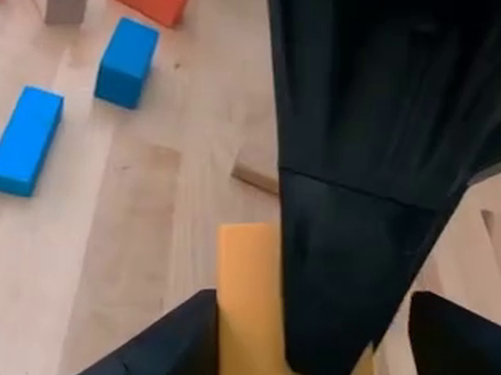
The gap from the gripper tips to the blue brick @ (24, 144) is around 25.1 cm.
